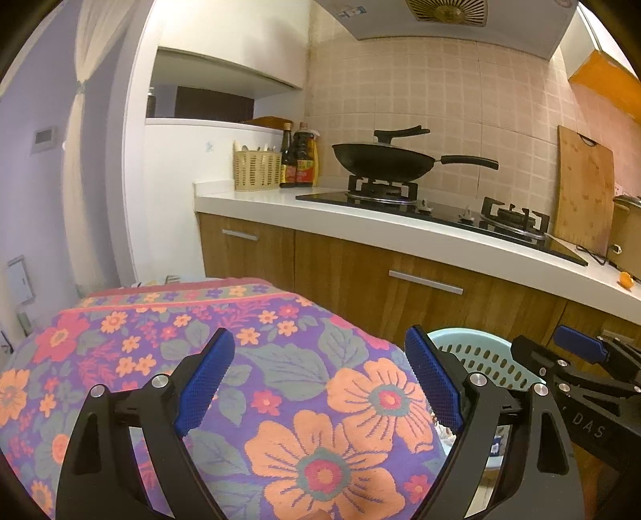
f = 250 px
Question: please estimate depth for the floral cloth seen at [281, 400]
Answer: Somewhere near 19.6 centimeters.

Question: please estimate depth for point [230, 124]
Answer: Somewhere near 71.9 centimeters.

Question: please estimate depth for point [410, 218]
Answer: Somewhere near 47.2 centimeters.

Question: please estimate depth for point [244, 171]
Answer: Somewhere near 76.5 centimeters.

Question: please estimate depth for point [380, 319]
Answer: Somewhere near 49.8 centimeters.

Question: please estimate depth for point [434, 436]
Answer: Somewhere near 16.2 centimeters.

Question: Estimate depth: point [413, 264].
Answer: About 42.5 centimeters.

